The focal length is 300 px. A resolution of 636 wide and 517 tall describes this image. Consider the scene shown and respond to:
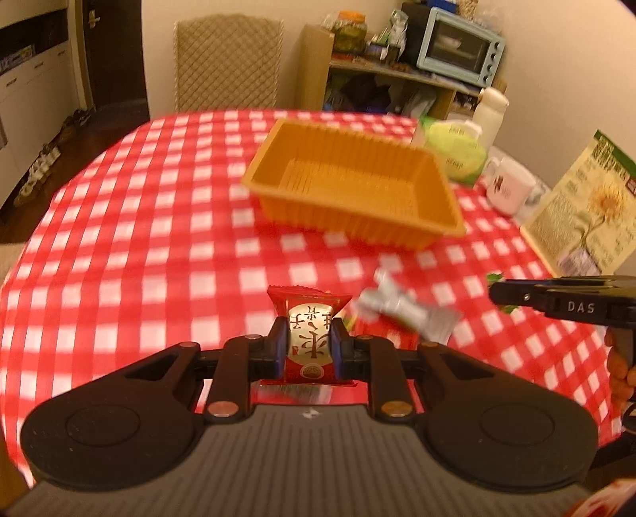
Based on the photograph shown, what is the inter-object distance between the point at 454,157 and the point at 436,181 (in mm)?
122

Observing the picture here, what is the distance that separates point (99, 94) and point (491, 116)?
10.964 ft

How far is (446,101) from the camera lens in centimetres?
108.4

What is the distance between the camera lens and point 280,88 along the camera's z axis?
1279 millimetres

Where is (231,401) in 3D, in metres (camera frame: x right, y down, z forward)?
(-0.019, 0.036, 0.062)

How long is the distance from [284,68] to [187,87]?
1.583 ft

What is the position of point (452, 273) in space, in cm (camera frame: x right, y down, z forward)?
(18.9, 3.0, 35.9)

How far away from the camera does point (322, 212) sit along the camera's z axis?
0.343 meters

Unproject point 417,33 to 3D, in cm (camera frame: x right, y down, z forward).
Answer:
(45.4, -91.8, 93.7)

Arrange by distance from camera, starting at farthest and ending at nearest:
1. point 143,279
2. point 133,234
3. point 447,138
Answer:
point 447,138, point 133,234, point 143,279

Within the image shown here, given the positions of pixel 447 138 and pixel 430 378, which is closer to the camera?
pixel 430 378

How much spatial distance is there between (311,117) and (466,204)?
1.259 ft

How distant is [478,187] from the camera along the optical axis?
52.5 cm

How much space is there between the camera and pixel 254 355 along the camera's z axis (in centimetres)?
9.4

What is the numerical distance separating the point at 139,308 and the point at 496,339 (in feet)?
1.344

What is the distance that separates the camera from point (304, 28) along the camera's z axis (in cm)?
104.6

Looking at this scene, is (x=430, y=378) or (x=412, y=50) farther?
(x=412, y=50)

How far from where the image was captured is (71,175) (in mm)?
1561

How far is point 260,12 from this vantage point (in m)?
0.966

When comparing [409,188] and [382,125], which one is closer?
[409,188]

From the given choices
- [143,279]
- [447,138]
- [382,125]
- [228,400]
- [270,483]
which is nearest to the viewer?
[270,483]

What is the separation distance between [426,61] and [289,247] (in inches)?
45.01

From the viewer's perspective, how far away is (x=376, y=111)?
1236 mm
